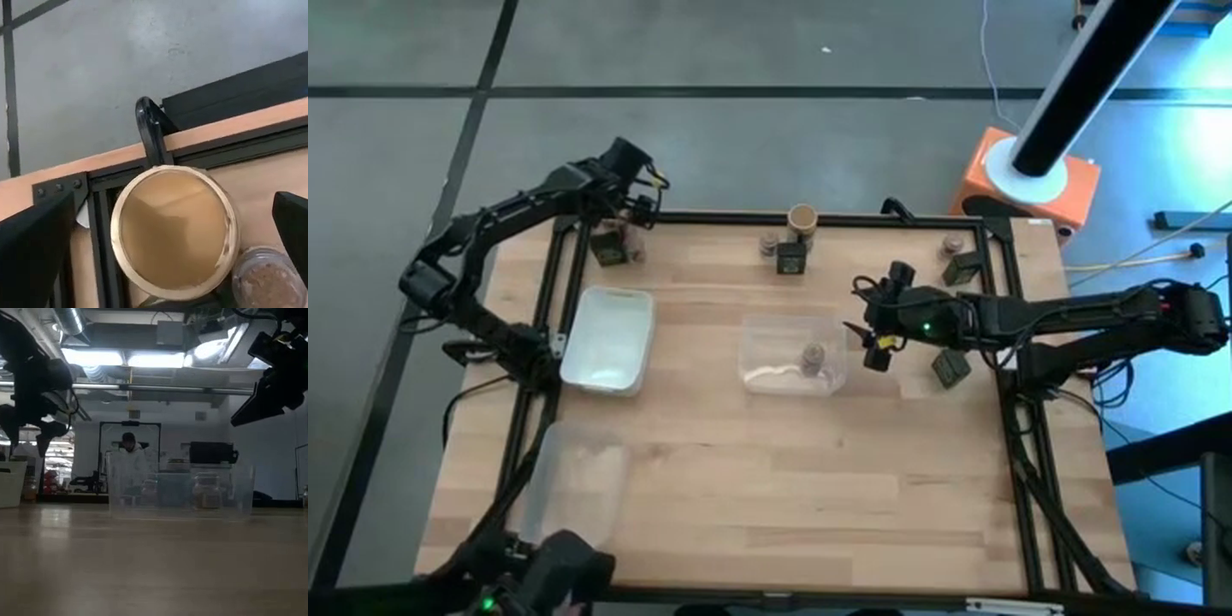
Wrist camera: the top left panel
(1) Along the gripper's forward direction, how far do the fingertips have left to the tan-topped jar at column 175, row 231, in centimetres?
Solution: 1.5 centimetres
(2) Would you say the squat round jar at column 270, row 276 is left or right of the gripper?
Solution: Right
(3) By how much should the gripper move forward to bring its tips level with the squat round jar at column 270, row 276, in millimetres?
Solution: 26 millimetres
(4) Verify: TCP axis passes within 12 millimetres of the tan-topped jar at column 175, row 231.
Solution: No
